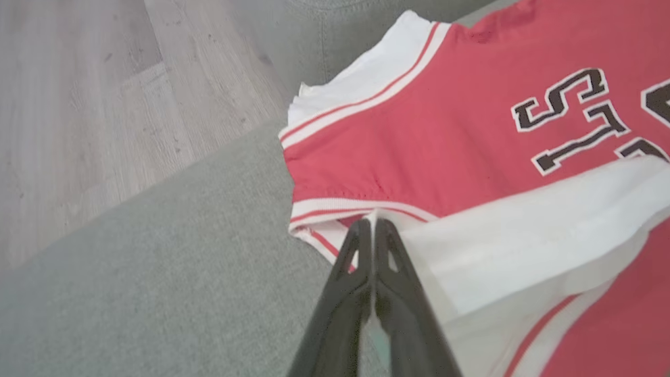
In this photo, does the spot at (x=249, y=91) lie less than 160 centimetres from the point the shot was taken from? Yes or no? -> Yes.
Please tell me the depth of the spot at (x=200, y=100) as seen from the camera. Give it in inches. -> 33.3 inches.
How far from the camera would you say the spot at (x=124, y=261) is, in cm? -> 23.2 centimetres.
